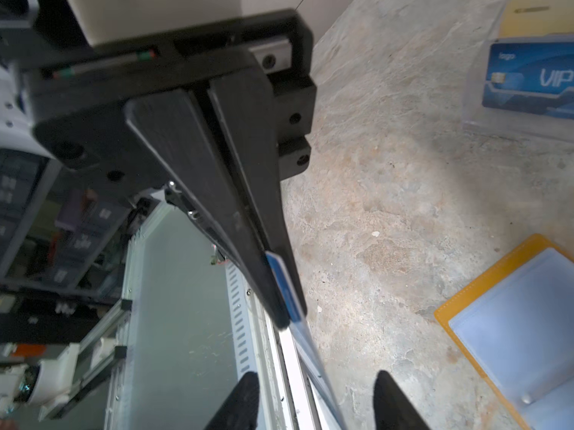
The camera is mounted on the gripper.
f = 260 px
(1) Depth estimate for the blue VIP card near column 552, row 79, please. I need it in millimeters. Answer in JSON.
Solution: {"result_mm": 208}
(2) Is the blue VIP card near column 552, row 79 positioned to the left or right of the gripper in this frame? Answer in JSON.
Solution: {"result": "right"}
